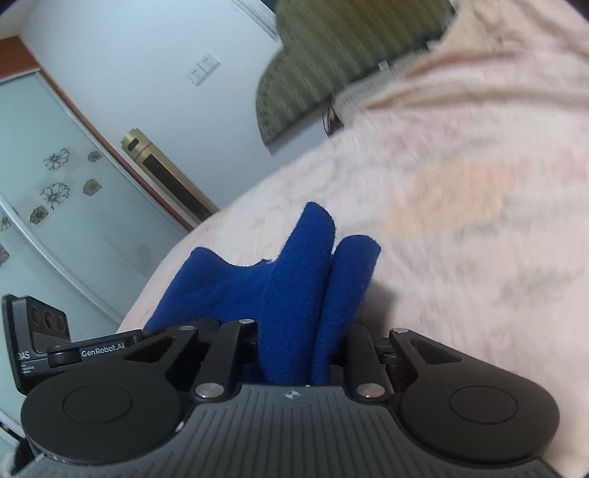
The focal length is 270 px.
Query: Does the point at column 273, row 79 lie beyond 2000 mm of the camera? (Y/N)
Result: N
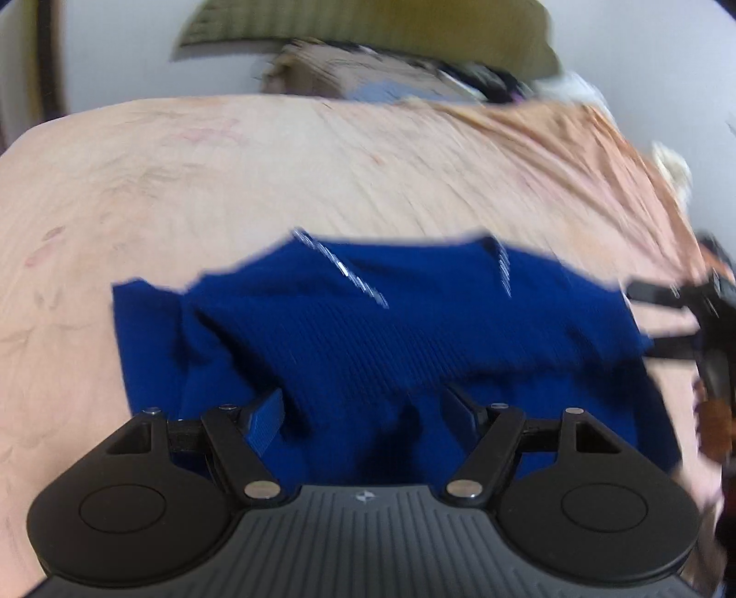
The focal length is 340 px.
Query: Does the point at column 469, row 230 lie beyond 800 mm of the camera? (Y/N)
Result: N
